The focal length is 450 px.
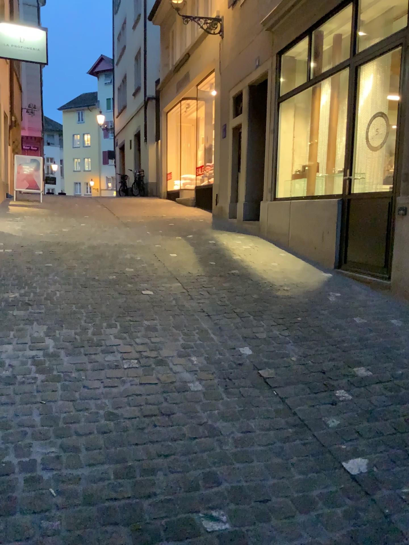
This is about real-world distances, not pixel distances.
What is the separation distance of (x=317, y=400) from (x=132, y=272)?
2870 mm

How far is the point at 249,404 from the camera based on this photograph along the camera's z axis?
245cm

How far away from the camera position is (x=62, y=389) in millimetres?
2418

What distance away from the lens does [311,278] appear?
16.2 ft

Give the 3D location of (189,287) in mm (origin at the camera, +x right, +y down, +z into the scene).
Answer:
(-141, 209, 4504)

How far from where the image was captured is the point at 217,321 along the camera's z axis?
362 centimetres

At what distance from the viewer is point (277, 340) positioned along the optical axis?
332cm

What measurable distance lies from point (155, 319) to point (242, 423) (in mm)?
1467

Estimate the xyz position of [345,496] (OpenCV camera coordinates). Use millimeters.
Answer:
(572, 928, 1821)

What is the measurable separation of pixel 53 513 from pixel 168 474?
46 centimetres

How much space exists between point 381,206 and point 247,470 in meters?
3.44

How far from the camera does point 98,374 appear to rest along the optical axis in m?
2.62

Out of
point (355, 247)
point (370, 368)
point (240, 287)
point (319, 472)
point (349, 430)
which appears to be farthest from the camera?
point (355, 247)

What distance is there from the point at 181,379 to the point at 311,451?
0.87 m

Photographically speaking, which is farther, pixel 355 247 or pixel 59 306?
pixel 355 247

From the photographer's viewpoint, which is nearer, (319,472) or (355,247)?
(319,472)

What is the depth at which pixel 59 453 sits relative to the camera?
191 cm

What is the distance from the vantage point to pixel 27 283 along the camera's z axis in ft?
14.0

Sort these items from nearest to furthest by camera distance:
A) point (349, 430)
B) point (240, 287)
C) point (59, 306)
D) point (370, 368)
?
point (349, 430), point (370, 368), point (59, 306), point (240, 287)

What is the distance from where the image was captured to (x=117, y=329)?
3.28 m

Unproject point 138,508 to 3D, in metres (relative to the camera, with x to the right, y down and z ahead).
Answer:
(-0.24, 0.88, 1.64)

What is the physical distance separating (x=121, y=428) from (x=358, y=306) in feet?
8.72
